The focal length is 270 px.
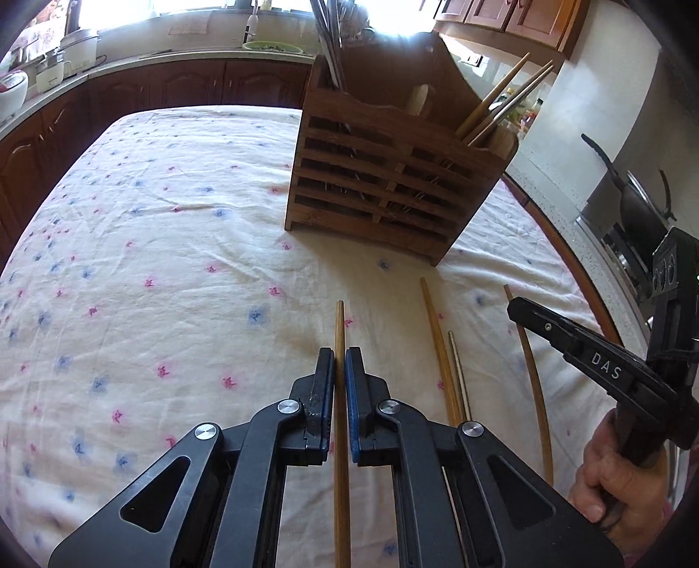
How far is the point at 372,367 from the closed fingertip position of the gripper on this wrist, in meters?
0.037

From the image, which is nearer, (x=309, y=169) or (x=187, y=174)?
(x=309, y=169)

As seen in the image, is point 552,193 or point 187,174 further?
point 552,193

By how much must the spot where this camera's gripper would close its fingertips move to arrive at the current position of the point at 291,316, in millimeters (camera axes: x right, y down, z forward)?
(-27, -16, 33)

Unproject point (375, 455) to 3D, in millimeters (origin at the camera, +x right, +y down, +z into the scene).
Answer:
(10, 44, 60)

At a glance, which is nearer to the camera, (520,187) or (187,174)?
(187,174)

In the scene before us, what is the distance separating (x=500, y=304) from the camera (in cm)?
22.9

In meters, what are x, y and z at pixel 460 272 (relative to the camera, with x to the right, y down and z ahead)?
(0.118, -0.013, 0.238)

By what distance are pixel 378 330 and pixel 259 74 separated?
46.31 inches

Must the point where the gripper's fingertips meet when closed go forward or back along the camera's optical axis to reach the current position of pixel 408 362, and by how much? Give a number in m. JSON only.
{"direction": "forward", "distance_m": 0.035}

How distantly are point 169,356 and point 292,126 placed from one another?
35.2 centimetres

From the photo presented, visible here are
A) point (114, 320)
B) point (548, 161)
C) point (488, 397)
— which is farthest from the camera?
point (548, 161)

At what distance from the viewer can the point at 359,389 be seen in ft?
0.270

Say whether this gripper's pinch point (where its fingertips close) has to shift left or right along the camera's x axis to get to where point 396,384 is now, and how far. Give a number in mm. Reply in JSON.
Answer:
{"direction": "right", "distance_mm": 37}

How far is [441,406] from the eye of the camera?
0.151m

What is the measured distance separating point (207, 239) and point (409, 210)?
0.153 meters

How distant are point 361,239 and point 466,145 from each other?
4.55 inches

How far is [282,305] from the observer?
0.546 ft

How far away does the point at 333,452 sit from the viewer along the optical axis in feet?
0.396

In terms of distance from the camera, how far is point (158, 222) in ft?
0.586

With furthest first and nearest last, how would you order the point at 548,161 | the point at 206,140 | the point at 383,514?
the point at 548,161 → the point at 206,140 → the point at 383,514

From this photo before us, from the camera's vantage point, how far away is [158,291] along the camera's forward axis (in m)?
0.146

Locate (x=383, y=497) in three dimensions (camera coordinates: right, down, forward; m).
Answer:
(0.025, 0.111, 0.109)

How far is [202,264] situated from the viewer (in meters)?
0.168

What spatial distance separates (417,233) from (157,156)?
0.294m

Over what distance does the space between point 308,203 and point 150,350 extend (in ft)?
0.483

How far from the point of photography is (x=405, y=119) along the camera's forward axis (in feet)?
0.450
